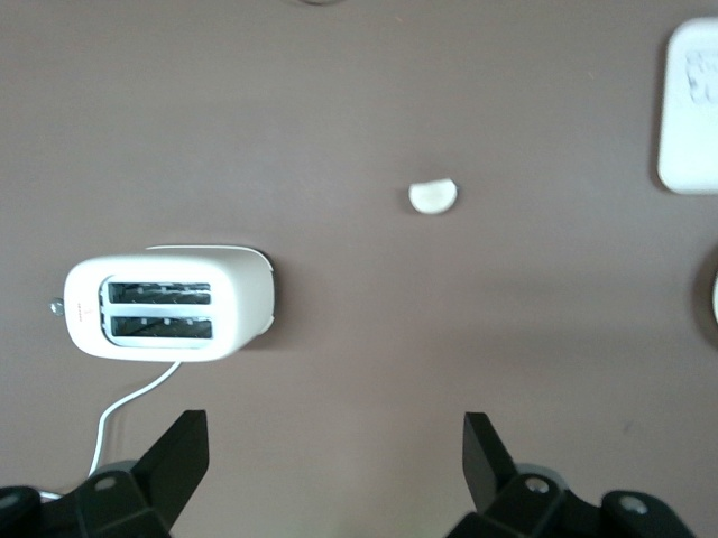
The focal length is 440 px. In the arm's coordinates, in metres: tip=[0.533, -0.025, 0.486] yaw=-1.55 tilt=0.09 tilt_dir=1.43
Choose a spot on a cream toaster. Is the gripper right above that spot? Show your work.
Cream toaster: at (169, 305)
Going straight down, the gripper lands at: (384, 290)
Error right in the image ≈ -0.266 m
Error up in the image ≈ 0.000 m
Image right, in the arm's axes = (cos(yaw), sin(yaw)) = (cos(-1.55), sin(-1.55)) = (0.021, -1.000)
Image up, in the arm's axes = (-sin(yaw), cos(yaw)) = (1.000, 0.021)
Move = error right · image right + error up · image up = -0.266 · (0.021, -1.000) + 0.000 · (1.000, 0.021) = (-0.006, 0.266) m
New position = tip + move = (0.533, -0.025) + (-0.006, 0.266) = (0.527, 0.241) m
Distance to move = √((-0.006)² + 0.266²) = 0.266 m
Lined up (within 0.02 m)? 0.266 ≥ 0.02, so no
